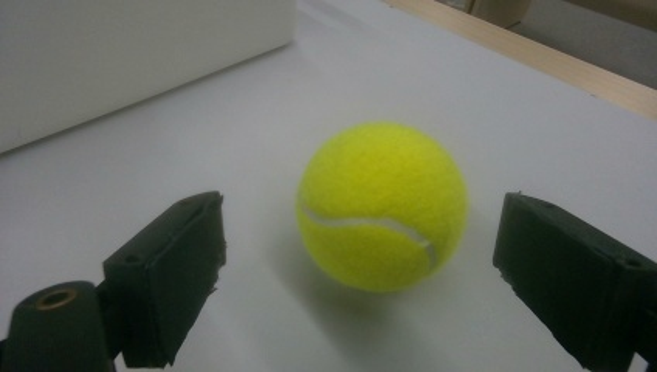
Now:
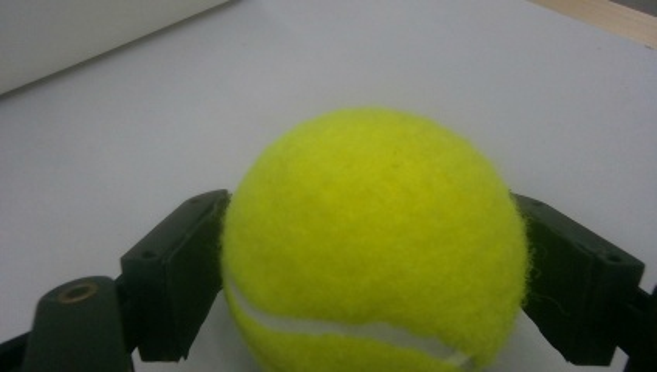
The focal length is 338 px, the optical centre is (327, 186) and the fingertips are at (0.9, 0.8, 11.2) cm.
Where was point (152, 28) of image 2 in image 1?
[221, 67]
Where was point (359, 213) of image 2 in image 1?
[379, 167]
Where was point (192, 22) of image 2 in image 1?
[249, 63]
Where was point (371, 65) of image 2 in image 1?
[384, 98]
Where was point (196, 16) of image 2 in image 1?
[251, 58]
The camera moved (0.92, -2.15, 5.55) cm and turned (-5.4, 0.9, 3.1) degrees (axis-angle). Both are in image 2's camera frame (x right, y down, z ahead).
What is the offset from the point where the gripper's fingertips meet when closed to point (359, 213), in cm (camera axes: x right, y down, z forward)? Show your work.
Match in image 1: (379, 167)
Lens distortion: small
Without the rotation = (379, 167) rotated by (5.4, -0.9, -3.1) degrees = (372, 132)
Parallax in y = 132 - 213 = -81 px
Pixels from centre = 132 - 186 = -54 px
Depth = (focal length * move down - pixels from centre * move ahead) / parallax = (338 * (-2.15) - (-54) * 5.55) / (-81) = (-726.7 - (-299.7)) / (-81) = -427 / (-81) = 5.3 cm
Right of the camera = (x - centre x) * depth / focal length = (359 - 327) * 5.3 / 338 = 0.5 cm
Down from the camera = (y - centre y) * depth / focal length = (213 - 186) * 5.3 / 338 = 0.4 cm
From the fingertips = (right, down, depth) - fingertips = (0.5, 0.4, 5.3) - (0.9, 0.8, 11.2) = (-0.4, -0.4, -5.9) cm
Between the fingers? no
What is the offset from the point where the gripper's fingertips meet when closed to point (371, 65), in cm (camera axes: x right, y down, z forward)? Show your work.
Match in image 1: (384, 98)
Lens distortion: small
Without the rotation = (384, 98) rotated by (5.4, -0.9, -3.1) degrees = (374, 60)
Parallax in y = 60 - 65 = -5 px, too small to triangulate
Estimated depth ~ 17.6 cm
Right of the camera = (x - centre x) * depth / focal length = (371 - 327) * 17.6 / 338 = 2.3 cm
Down from the camera = (y - centre y) * depth / focal length = (65 - 186) * 17.6 / 338 = -6.3 cm
From the fingertips = (right, down, depth) - fingertips = (2.3, -6.3, 17.6) - (0.9, 0.8, 11.2) = (1.4, -7.1, 6.4) cm
Between the fingers? no
